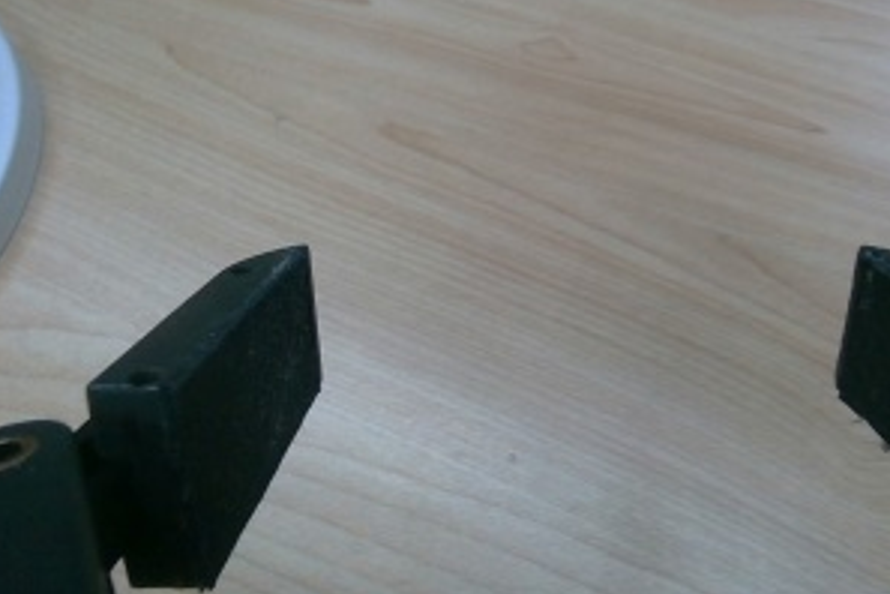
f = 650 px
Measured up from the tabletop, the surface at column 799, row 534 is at 0.000 m.
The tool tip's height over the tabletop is 0.075 m.
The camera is 0.175 m above the tabletop.
